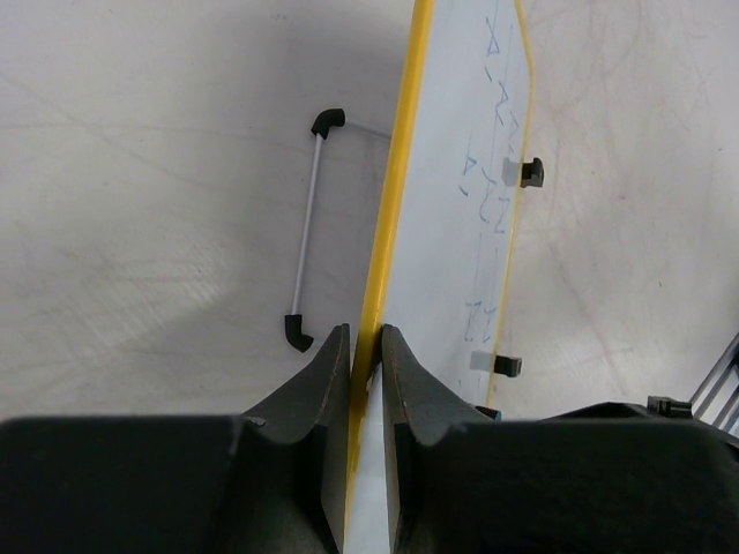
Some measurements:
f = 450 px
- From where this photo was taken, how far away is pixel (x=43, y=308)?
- 231 millimetres.
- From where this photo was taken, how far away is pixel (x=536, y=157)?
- 342 millimetres.
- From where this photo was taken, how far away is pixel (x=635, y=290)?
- 423 millimetres.
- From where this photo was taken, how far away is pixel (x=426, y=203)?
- 170 millimetres.
